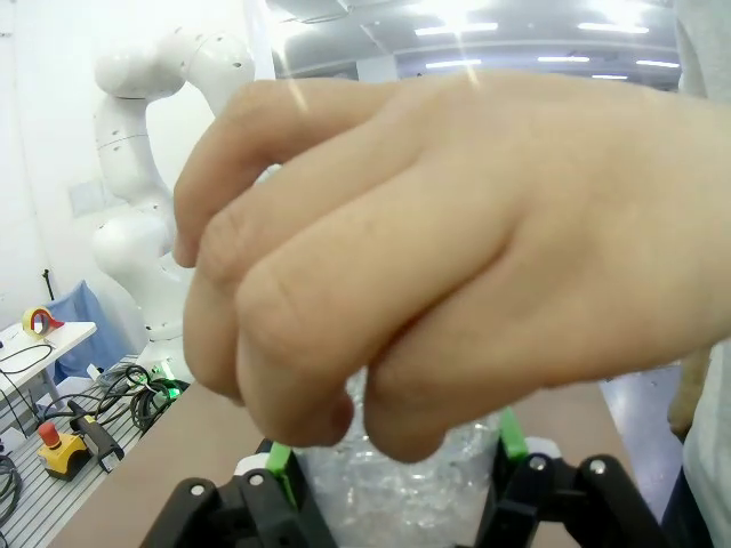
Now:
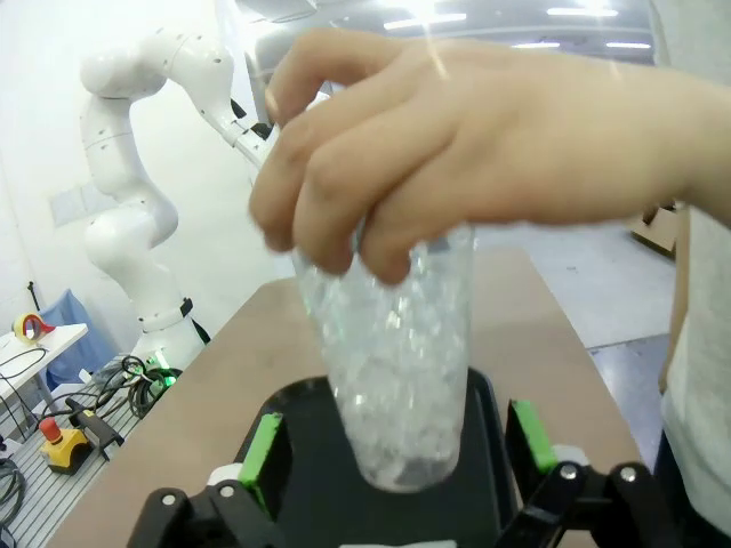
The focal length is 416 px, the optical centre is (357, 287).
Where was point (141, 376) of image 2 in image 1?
[144, 385]
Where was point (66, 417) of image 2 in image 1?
[67, 419]
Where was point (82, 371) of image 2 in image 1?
[91, 366]
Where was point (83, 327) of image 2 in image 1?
[92, 325]
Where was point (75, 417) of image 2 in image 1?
[76, 421]
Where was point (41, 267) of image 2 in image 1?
[57, 256]
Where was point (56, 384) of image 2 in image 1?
[64, 375]
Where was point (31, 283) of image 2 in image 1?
[46, 271]
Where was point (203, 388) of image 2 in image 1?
[205, 411]
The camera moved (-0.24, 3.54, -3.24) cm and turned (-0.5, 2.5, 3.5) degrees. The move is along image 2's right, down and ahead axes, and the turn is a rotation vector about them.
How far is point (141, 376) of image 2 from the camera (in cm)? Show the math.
Same point in image 1: (144, 385)
Lens distortion: too large to triangulate
Estimated depth: about 76.1 cm
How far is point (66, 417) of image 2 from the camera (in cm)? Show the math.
Same point in image 1: (67, 419)
Lens distortion: too large to triangulate
Estimated depth: about 74.7 cm
